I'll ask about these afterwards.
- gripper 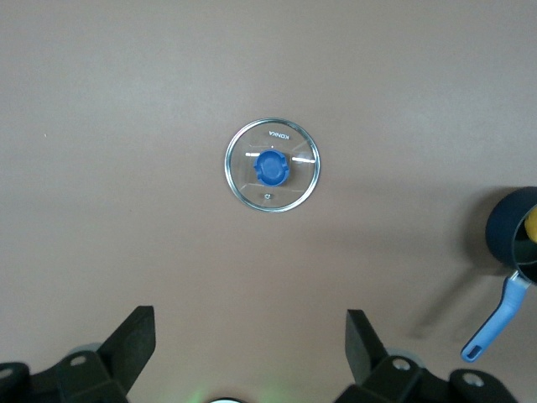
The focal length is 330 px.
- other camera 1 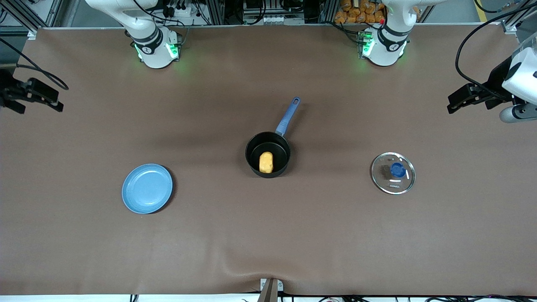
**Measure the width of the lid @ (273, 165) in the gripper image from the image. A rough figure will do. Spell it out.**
seventeen centimetres

